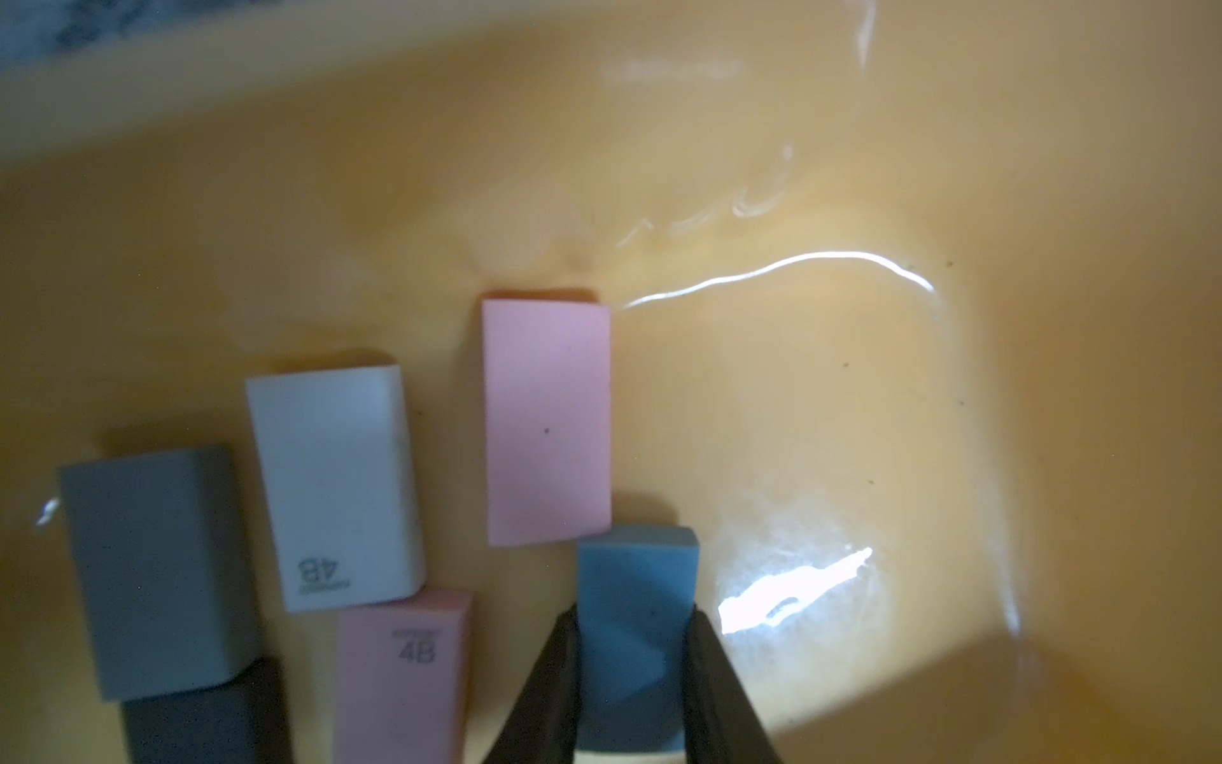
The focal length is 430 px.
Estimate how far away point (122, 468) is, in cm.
7.6
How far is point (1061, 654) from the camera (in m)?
0.098
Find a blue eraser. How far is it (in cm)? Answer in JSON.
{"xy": [638, 563], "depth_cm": 8.1}
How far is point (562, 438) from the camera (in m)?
0.079
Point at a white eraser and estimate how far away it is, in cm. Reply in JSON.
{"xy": [333, 441], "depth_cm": 7.7}
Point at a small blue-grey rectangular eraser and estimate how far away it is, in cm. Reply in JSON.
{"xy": [154, 521], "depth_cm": 7.7}
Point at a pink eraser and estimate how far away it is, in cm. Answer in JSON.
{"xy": [545, 340], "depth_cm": 7.6}
